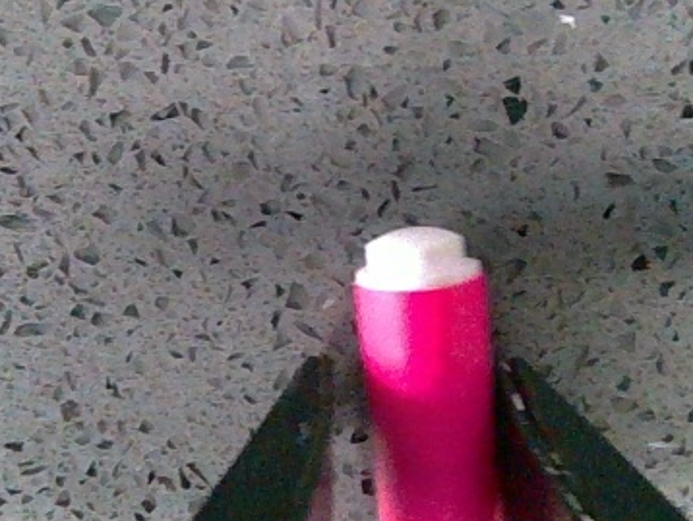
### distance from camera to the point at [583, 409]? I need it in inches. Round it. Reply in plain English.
Around 4 in.

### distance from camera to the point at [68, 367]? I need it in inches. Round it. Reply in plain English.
Around 4 in.

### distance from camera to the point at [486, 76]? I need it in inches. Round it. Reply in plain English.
Around 4 in.

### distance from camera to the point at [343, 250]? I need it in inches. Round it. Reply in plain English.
Around 4 in.

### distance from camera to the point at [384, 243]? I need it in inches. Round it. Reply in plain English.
Around 4 in.

